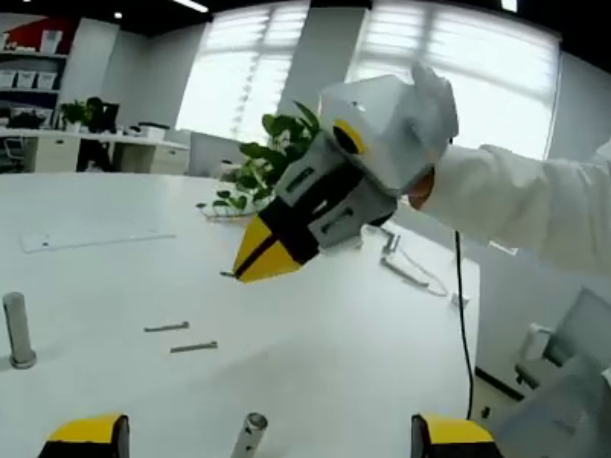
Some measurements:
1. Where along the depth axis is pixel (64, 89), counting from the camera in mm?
3738 mm
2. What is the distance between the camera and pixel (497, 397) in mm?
1815 mm
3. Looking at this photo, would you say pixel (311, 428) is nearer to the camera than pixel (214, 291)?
yes
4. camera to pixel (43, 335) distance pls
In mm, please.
218 mm
